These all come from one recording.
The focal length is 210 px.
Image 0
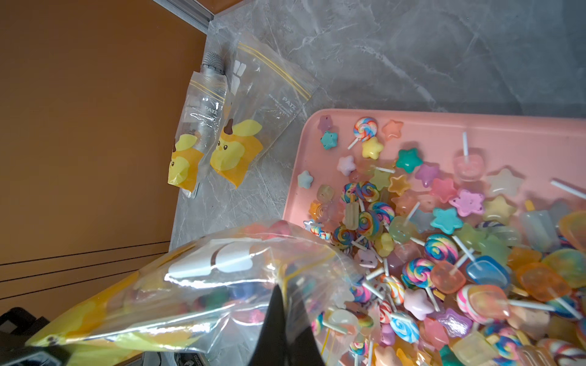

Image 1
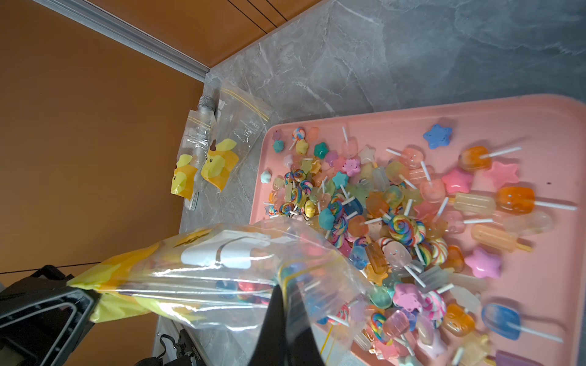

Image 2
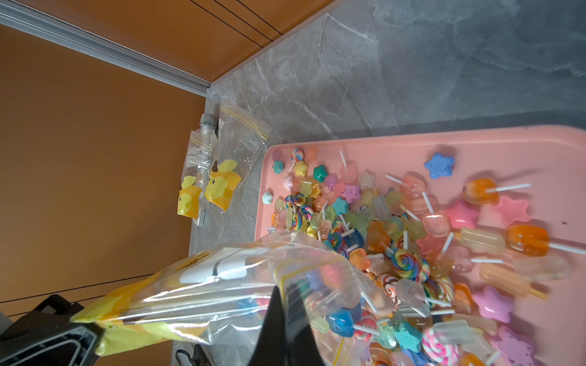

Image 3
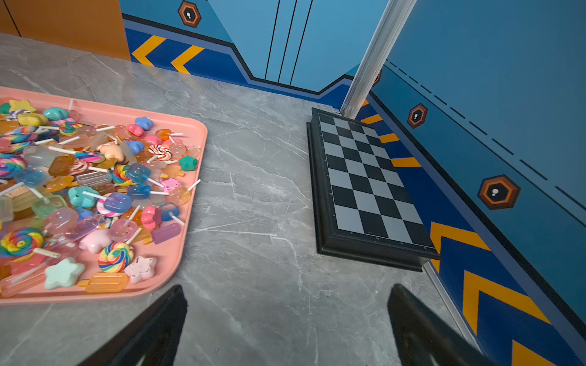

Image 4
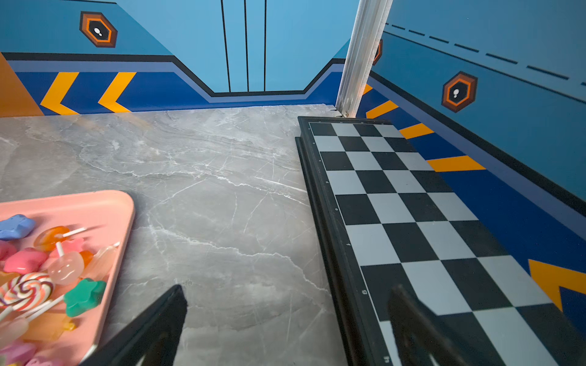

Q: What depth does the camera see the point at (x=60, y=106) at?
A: approximately 361 mm
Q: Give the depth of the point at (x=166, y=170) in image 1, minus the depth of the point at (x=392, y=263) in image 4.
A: 516 mm
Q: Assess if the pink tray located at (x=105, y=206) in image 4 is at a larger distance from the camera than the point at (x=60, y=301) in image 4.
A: yes
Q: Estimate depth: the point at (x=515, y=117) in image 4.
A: approximately 221 mm
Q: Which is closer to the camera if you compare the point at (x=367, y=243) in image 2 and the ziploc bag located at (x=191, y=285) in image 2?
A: the ziploc bag located at (x=191, y=285) in image 2
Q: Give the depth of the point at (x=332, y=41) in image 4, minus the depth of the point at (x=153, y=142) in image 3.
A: 115 mm
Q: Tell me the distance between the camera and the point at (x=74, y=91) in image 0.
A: approximately 417 mm
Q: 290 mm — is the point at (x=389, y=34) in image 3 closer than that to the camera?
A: no
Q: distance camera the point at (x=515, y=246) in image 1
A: approximately 165 mm
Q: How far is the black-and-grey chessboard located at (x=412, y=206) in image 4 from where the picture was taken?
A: approximately 211 mm
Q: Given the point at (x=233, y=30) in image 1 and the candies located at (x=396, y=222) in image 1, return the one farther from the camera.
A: the point at (x=233, y=30) in image 1
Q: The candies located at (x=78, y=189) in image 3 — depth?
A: approximately 204 mm
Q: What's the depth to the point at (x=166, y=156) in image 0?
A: approximately 568 mm
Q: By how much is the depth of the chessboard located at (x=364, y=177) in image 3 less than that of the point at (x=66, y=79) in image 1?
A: 168 mm
